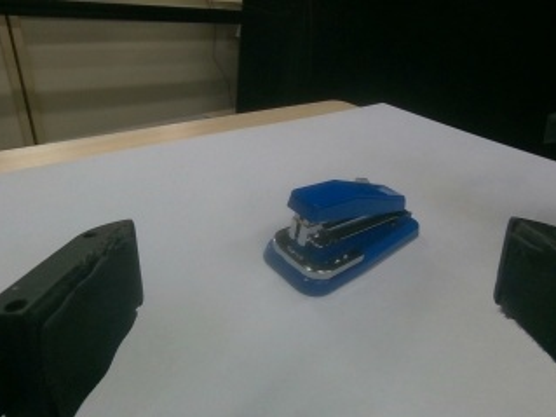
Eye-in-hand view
- What is the maximum extent of the blue stapler?
- Maybe 4.2 in.
